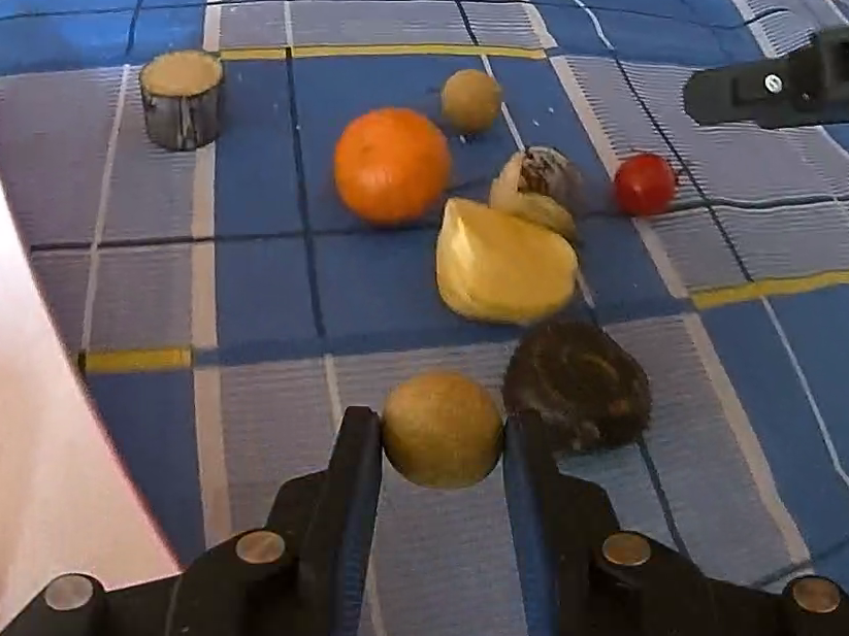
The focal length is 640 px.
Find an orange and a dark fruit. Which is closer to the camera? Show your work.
Orange: at (389, 153), depth ≈ 20.9 cm
Dark fruit: at (573, 371), depth ≈ 17.8 cm
Comparison: 17.8 < 20.9
Closer to the camera: dark fruit
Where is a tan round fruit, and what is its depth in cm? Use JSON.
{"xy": [441, 423], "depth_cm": 10.9}
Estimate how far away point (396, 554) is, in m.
0.158
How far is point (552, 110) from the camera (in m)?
0.287
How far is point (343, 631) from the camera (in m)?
0.066
